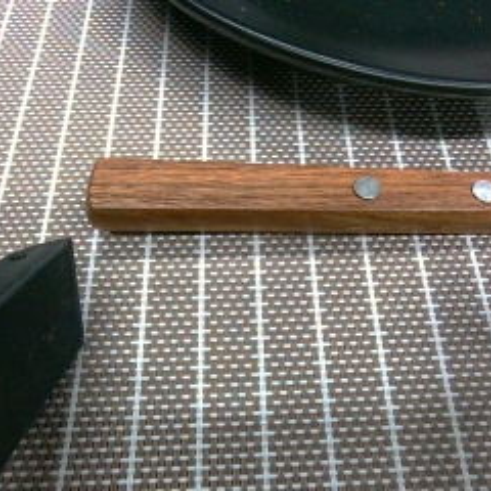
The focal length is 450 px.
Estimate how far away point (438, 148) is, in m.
0.12
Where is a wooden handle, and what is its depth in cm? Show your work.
Position in the image: (148, 195)
Endpoints: (306, 232), (307, 167)
Size in the image = √((307 - 306)² + (232 - 167)²) = 65 px
Real size ≈ 1.5 cm
Depth = focal length · real size / size in the image = 450 · 1.5 / 65 = 10.4 cm
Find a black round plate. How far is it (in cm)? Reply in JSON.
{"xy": [477, 48], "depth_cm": 12.1}
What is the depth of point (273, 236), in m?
0.10
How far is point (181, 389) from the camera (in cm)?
9.0
